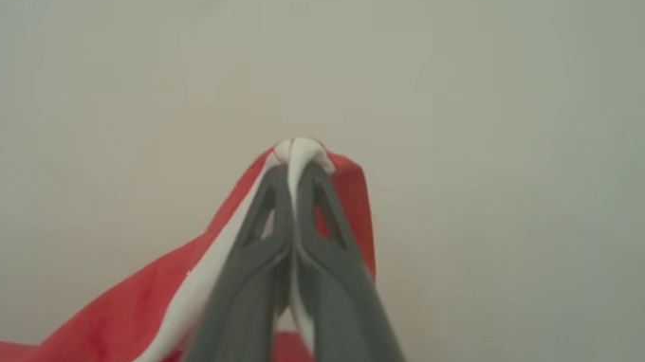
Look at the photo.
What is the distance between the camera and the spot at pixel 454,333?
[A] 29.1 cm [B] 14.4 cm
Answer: [A]
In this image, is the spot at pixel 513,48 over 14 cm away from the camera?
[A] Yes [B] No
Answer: [A]
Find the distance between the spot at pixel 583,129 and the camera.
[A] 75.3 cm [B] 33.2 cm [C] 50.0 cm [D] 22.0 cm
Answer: [D]
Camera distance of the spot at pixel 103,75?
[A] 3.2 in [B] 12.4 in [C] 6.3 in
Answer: [B]
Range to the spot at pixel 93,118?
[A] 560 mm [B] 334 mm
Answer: [B]
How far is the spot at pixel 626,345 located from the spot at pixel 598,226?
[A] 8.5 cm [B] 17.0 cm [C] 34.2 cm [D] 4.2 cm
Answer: [A]
